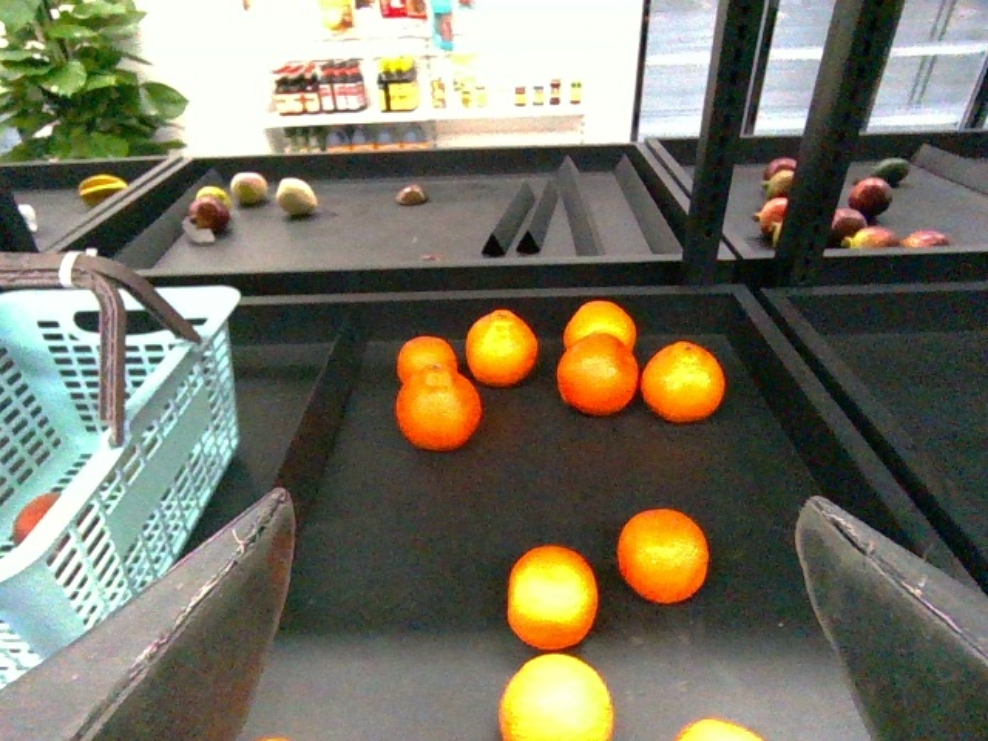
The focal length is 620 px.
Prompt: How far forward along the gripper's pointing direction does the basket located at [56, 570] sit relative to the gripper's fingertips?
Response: 18.4 centimetres

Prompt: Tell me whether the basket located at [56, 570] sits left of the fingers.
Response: yes

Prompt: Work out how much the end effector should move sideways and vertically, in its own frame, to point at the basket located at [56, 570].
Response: 27.4 centimetres left / 21.5 centimetres down

